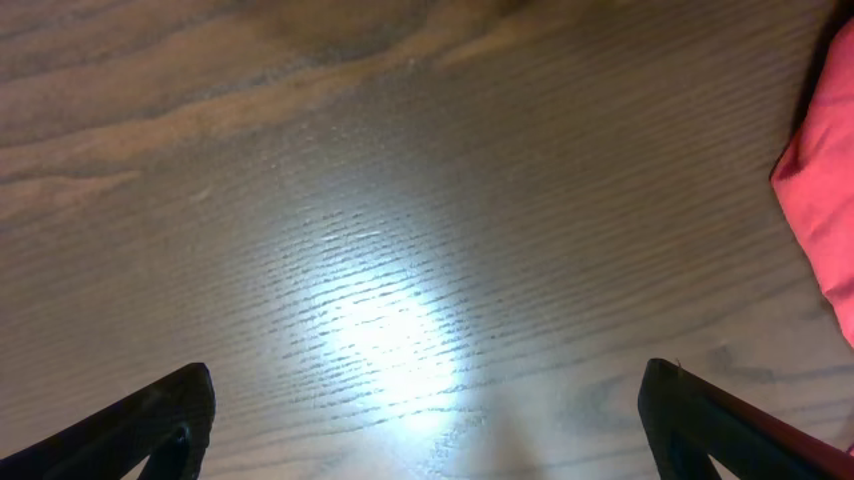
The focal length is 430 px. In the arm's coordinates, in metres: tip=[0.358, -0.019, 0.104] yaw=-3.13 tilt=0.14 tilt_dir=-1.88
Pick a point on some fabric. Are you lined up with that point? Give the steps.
Fabric: at (814, 172)
Spot straight below the gripper: (413, 239)
Error right in the picture: about 0.180 m
Error up in the picture: about 0.033 m
Picture right, in the arm's axes = (cos(yaw), sin(yaw)) = (cos(-3.13), sin(-3.13)) = (-1.000, -0.012)
Picture up, in the arm's axes = (-sin(yaw), cos(yaw)) = (0.012, -1.000)
Move = error right * picture right + error up * picture up = 0.180 * (-1.000, -0.012) + 0.033 * (0.012, -1.000) = (-0.180, -0.035) m
Target = tip + move = (0.358, -0.019) + (-0.180, -0.035) = (0.178, -0.054) m
Distance to move = sqrt((-0.180)^2 + (-0.035)^2) = 0.183 m
Lined up (within 0.02 m)? 0.183 >= 0.02, so no
